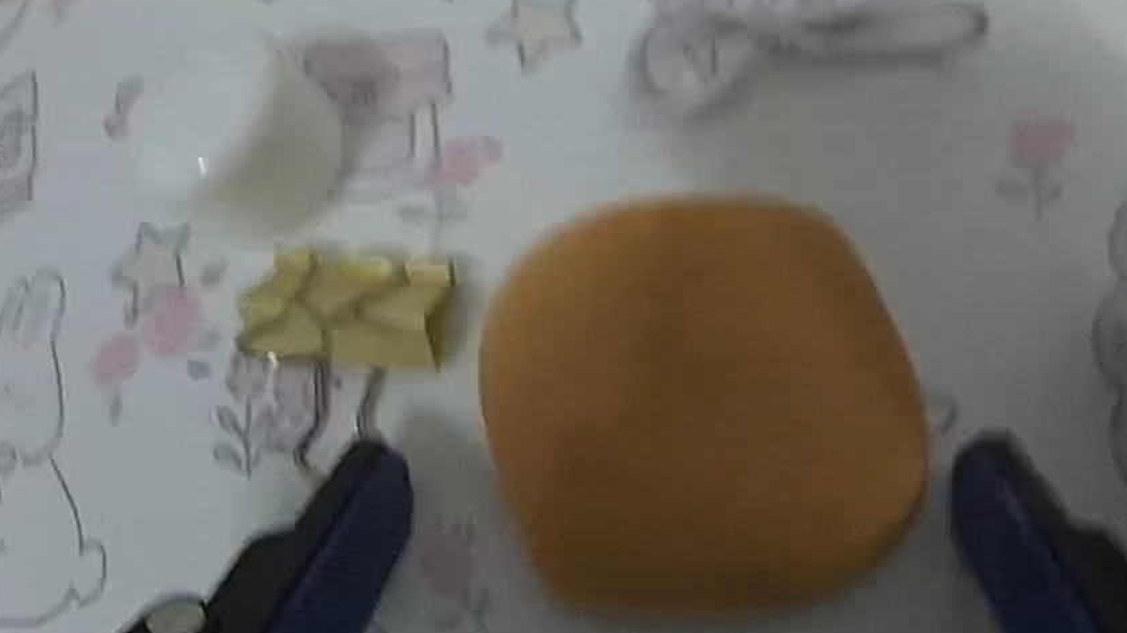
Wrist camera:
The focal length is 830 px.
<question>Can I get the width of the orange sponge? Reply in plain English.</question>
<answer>6.1cm or so.</answer>
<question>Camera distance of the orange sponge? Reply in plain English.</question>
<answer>Looks like 10.9cm.</answer>
